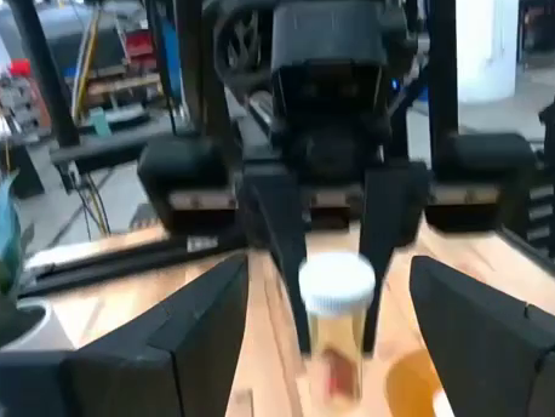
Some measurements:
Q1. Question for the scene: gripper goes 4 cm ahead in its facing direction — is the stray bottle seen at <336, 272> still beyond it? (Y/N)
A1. N

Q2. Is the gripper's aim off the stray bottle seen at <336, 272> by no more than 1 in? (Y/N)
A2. Y

